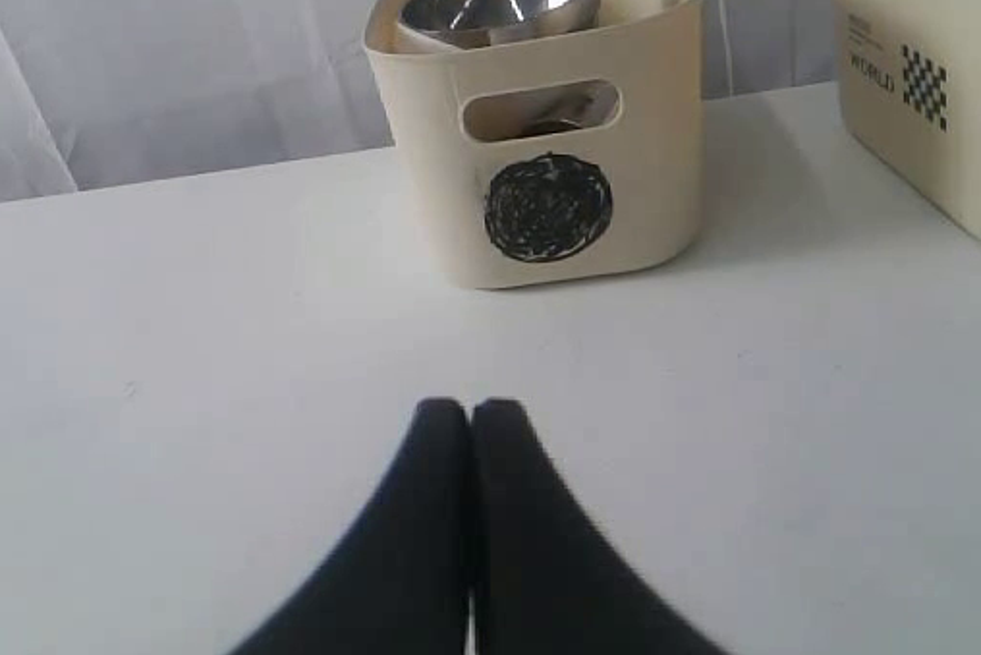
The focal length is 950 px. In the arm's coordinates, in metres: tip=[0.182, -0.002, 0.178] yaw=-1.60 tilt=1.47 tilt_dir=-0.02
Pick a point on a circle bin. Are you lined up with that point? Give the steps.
Circle bin: pixel (595, 199)
Going straight down, the gripper lands: below the picture
Error right in the picture ≈ 0.052 m
Error up in the picture ≈ 0.345 m
Picture right, in the arm's axes = (cos(yaw), sin(yaw)) = (cos(-1.60), sin(-1.60)) = (-0.029, -1.000)
Picture up, in the arm's axes = (-sin(yaw), cos(yaw)) = (1.000, -0.029)
Move = error right × picture right + error up × picture up = 0.052 × (-0.029, -1.000) + 0.345 × (1.000, -0.029) = (0.343, -0.062) m
Goal = tip + move = (0.182, -0.002) + (0.343, -0.062) = (0.525, -0.064) m
Distance to move = √(0.343² + (-0.062)²) = 0.349 m
Lined up (within 0.02 m)? 0.349 ≥ 0.02, so no
